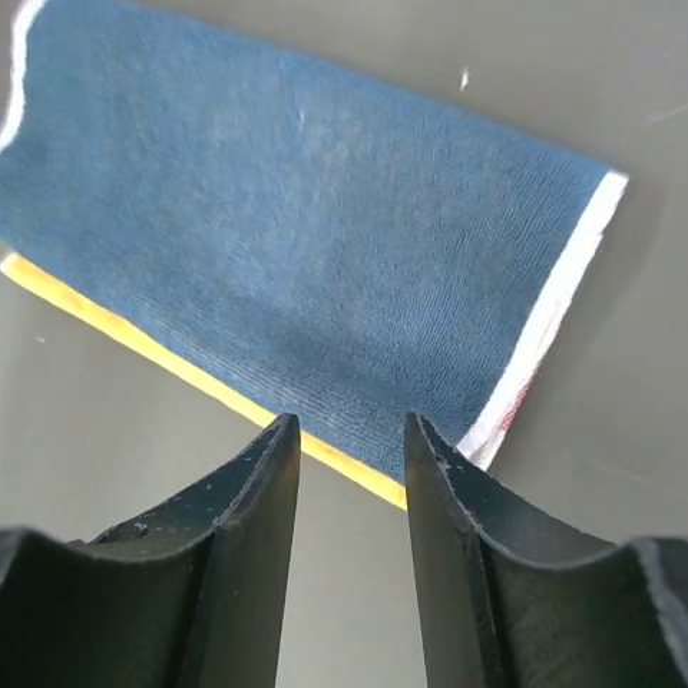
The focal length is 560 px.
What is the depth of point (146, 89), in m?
0.233
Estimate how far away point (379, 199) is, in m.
0.201
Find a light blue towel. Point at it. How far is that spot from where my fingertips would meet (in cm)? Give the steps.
Where the fingertips would meet: pixel (351, 425), depth ≈ 14.9 cm
Light blue towel: pixel (360, 251), depth ≈ 20.6 cm
Forward = object depth − fingertip depth = 20.6 − 14.9 = 5.7 cm
Right of the fingertips ≈ 0.2 cm
Down from the fingertips ≈ -5.6 cm
Total distance = √(forward² + right² + down²) = √(5.7² + 0.2² + (-5.6)²) = 8.0 cm
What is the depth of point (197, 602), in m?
0.053
